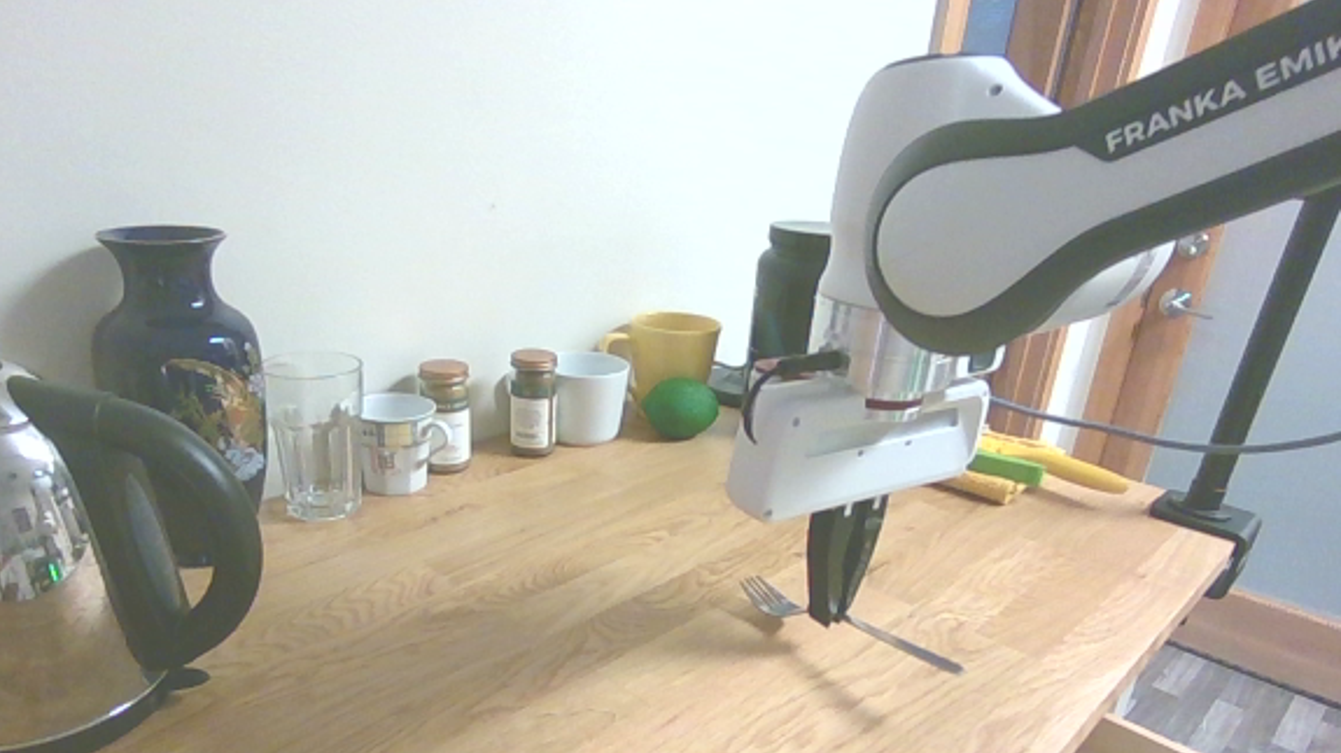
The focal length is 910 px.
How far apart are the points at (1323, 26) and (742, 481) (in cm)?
31.8
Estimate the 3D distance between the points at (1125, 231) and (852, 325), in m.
0.182
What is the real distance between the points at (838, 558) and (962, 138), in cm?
29.0
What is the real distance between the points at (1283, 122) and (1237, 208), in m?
0.030
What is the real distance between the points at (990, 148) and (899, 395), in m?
0.189
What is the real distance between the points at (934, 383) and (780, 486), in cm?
10.8
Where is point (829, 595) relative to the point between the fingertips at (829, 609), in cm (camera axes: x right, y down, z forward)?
-0.5, -1.2, -2.1
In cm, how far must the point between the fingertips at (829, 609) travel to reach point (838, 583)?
3.2
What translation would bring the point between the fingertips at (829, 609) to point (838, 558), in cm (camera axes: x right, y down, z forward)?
-0.3, -3.8, -3.6
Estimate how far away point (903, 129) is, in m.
0.478
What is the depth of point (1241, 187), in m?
0.325
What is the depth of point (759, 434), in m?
0.526
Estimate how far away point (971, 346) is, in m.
0.408
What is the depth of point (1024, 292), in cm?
37.8
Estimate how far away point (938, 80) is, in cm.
46.6
